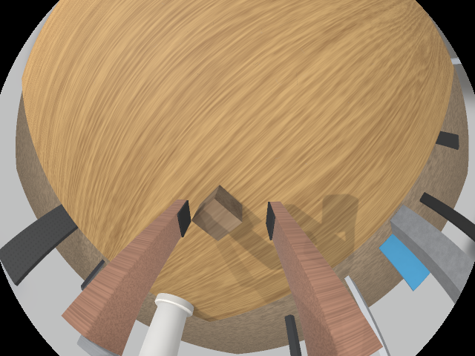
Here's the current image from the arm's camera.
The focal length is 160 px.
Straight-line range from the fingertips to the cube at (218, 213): 0.4 inches.
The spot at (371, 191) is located 7.8 inches from the end effector's fingertips.
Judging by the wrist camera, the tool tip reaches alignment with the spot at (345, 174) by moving up.
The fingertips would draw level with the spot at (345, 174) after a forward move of 1.4 inches.
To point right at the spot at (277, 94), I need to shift 1.9 inches right and 4.1 inches up.
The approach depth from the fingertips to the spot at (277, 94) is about 1.4 inches.
